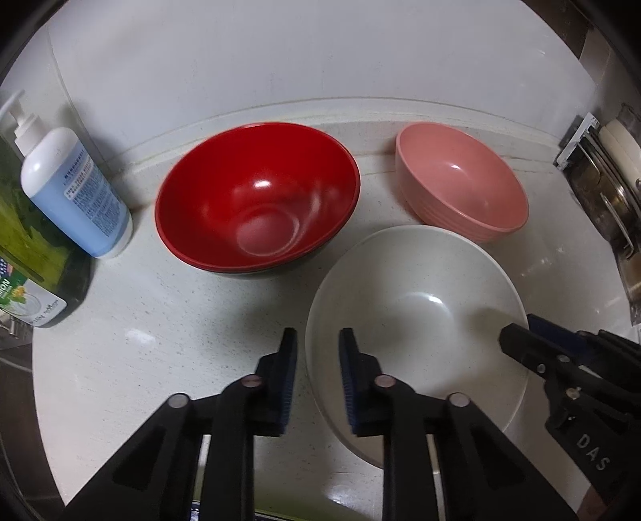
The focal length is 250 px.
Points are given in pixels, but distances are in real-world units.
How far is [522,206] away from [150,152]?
0.32 meters

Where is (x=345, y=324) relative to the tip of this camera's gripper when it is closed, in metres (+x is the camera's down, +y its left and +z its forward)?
(-0.007, -0.015, -0.002)

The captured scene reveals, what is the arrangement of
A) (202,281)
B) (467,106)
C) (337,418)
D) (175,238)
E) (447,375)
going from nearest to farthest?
(337,418), (175,238), (447,375), (202,281), (467,106)

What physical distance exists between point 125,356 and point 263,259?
13.1cm

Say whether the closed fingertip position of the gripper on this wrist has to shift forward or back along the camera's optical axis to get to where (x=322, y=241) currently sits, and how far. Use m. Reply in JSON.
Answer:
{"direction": "back", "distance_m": 0.025}

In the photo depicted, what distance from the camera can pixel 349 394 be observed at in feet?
0.25

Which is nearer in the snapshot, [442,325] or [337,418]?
[337,418]

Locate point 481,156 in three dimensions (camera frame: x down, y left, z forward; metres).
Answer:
(-0.111, -0.158, 0.180)

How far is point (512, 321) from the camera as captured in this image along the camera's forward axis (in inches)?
4.28

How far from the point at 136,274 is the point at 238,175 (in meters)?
0.12

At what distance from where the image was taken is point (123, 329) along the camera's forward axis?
143 mm

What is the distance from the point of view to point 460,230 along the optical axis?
14.4cm

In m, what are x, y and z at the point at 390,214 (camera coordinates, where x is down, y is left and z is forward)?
(-0.048, -0.060, 0.194)

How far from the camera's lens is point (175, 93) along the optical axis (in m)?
0.13

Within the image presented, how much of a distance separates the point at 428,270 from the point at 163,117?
0.749ft

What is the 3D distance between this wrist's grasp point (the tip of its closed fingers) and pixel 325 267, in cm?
5.6

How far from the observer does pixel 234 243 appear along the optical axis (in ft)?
0.53

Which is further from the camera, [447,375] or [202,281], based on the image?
[202,281]

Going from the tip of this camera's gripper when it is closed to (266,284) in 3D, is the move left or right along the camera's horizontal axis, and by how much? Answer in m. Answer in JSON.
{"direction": "left", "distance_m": 0.034}

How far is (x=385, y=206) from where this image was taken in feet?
0.65

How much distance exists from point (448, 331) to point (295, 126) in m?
0.18

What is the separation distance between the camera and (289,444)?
0.392 ft

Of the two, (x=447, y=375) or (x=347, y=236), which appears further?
(x=347, y=236)

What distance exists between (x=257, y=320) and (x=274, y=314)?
0.01 metres

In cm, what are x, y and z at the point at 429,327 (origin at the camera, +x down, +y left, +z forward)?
(3.8, -7.6, 15.2)

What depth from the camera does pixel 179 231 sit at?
0.12 meters

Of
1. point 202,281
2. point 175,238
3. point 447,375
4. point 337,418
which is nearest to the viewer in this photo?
point 337,418
